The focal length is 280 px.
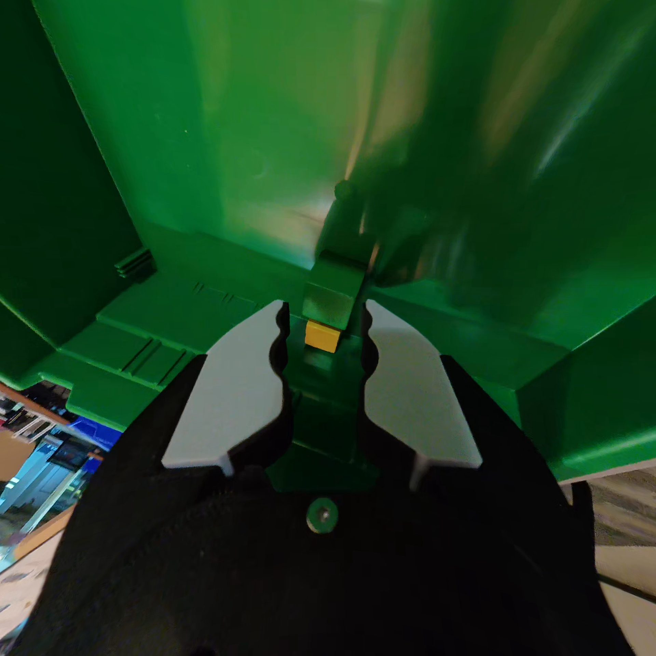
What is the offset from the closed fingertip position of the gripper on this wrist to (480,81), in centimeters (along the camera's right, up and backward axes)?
(4.7, 6.4, 6.2)

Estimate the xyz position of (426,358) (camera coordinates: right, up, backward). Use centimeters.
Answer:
(3.3, -1.0, -9.1)

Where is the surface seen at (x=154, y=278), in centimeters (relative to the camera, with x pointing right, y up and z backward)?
(-12.3, 3.5, -19.4)

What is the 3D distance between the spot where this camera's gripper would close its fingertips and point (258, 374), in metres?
0.066

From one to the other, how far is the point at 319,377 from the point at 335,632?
129 millimetres

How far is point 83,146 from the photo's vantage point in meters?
0.134

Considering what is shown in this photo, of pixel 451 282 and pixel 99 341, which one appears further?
pixel 99 341

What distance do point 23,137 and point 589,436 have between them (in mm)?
272

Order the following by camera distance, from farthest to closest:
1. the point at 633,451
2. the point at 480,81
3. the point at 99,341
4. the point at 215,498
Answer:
1. the point at 99,341
2. the point at 633,451
3. the point at 480,81
4. the point at 215,498

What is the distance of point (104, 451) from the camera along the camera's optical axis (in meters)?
3.139

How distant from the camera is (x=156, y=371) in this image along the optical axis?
158mm

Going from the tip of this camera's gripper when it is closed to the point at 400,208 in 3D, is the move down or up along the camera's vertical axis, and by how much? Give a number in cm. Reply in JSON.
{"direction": "up", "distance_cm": 4.1}

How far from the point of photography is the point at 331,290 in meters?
0.129

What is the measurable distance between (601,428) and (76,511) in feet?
0.578

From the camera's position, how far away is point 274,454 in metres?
0.074

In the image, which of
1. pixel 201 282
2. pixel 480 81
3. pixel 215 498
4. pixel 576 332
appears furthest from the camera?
pixel 201 282

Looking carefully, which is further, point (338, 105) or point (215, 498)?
point (338, 105)

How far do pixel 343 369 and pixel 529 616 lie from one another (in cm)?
13.4

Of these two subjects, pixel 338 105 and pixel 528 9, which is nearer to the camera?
pixel 528 9

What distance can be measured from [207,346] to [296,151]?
4.66 inches

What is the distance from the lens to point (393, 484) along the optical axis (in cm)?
5.7

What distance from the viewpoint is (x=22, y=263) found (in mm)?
130

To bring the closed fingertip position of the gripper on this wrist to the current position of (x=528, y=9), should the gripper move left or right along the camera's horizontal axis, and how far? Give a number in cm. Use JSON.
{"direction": "right", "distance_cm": 5.2}

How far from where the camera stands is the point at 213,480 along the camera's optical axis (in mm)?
62

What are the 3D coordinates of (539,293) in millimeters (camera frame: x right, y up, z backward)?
(95, 15, -124)

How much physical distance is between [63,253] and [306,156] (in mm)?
137

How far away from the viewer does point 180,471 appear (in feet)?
0.200
